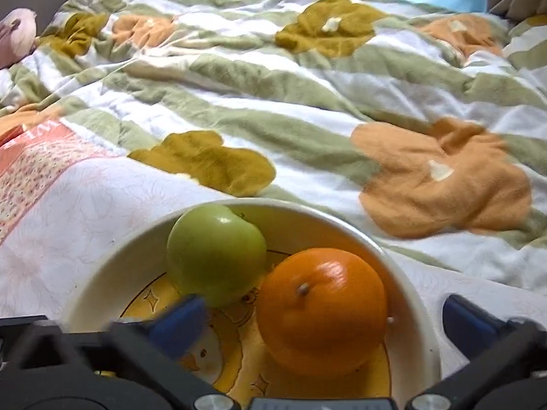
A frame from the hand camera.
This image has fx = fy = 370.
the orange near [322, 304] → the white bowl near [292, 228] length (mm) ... 70
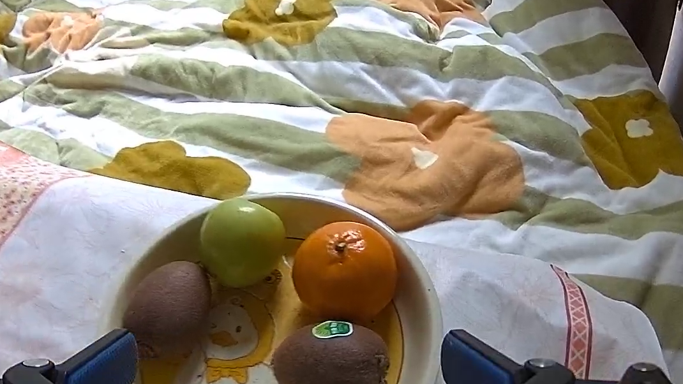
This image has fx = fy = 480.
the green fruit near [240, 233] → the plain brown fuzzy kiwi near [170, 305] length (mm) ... 61
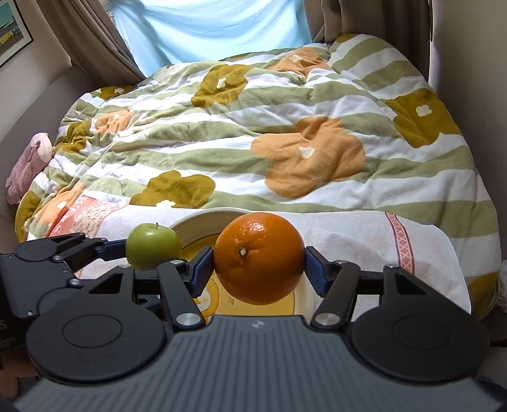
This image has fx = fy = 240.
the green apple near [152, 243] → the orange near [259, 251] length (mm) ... 97
